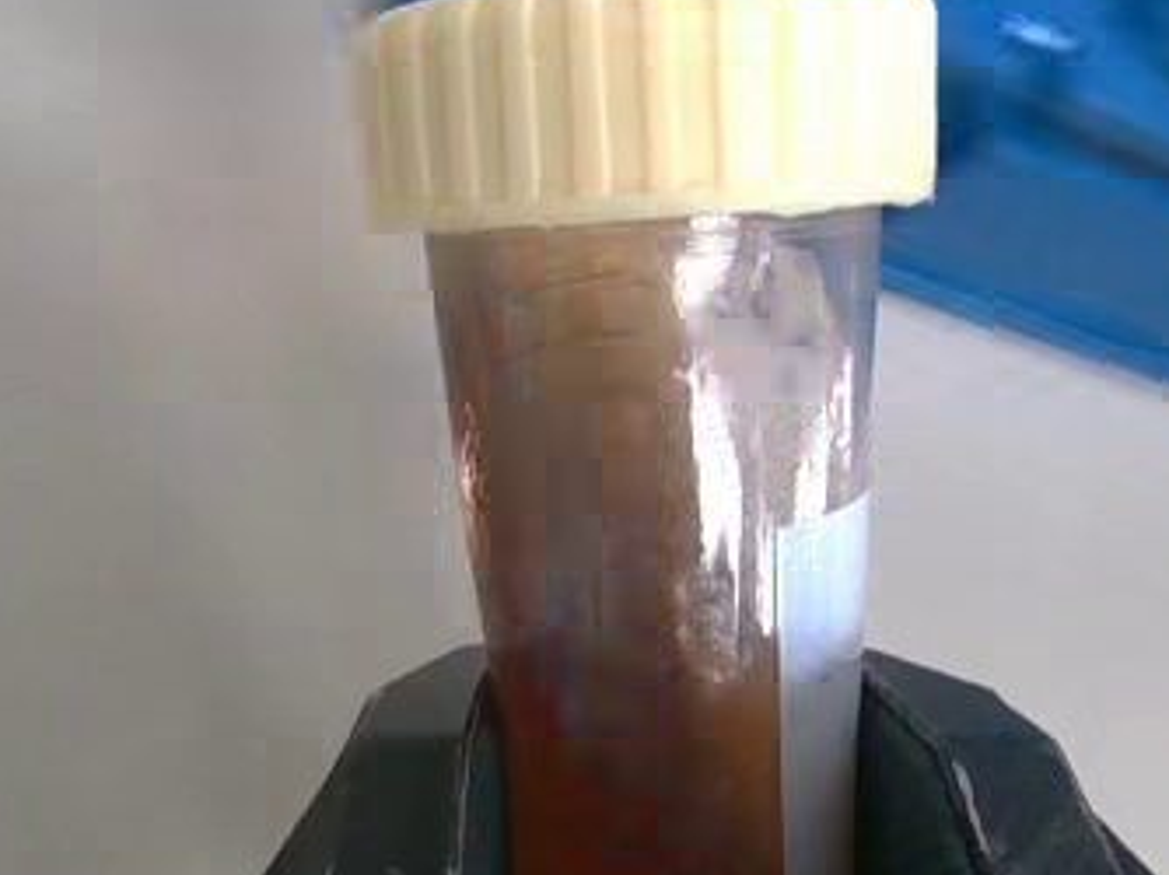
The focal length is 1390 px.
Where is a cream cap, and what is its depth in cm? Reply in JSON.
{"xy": [680, 89], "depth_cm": 7.1}
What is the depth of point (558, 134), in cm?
7.3
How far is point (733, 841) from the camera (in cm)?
8.3
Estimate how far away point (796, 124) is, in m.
0.07
